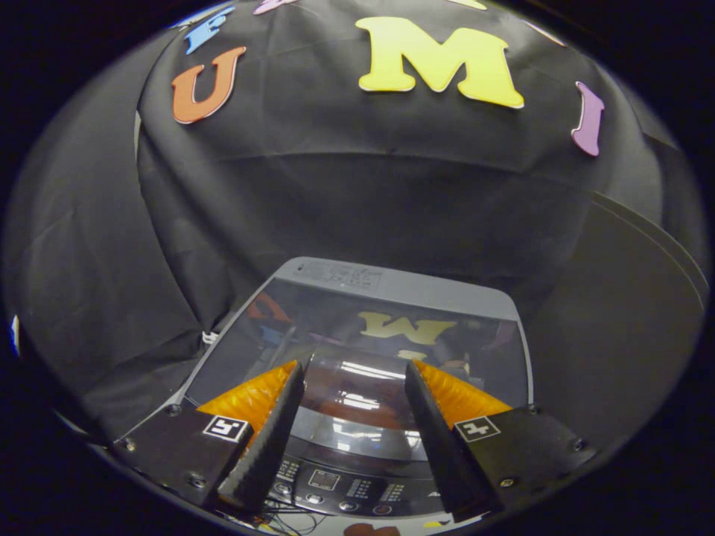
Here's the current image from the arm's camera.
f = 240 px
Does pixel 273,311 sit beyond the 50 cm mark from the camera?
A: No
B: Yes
A
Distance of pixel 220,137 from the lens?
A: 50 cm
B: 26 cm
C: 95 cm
A
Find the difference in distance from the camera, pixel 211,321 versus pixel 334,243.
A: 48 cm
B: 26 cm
B
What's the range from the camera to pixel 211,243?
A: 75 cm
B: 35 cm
A
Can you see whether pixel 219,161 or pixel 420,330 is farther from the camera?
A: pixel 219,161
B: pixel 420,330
A
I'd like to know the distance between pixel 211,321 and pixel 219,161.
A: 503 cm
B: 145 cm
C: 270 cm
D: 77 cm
D
